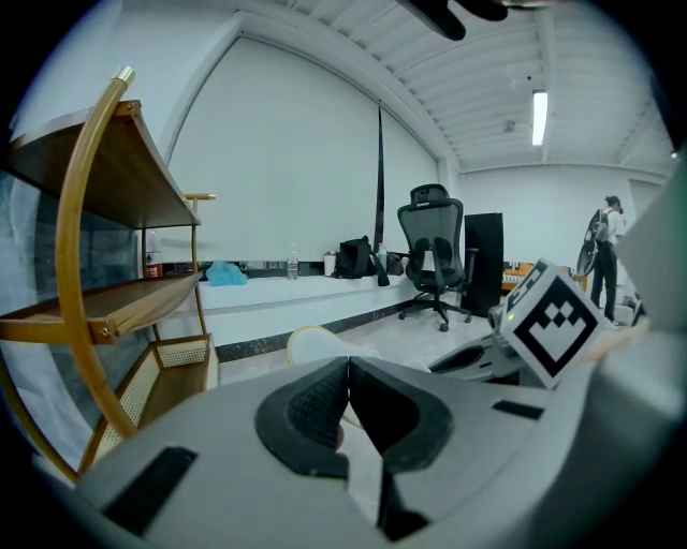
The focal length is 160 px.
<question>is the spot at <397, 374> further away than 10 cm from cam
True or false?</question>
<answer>false</answer>
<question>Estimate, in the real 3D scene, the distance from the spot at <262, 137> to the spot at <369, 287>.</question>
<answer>Around 133.7 cm.</answer>
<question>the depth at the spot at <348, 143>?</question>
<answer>I'd say 125.9 cm.</answer>
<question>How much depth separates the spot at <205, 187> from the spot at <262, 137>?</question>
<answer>Around 15.1 cm, I think.</answer>
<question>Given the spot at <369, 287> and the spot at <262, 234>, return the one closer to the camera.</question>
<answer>the spot at <262, 234></answer>
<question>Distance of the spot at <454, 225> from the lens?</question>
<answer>100.9 cm from the camera.</answer>
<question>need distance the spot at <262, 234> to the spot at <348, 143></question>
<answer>Straight line: 116.7 cm.</answer>
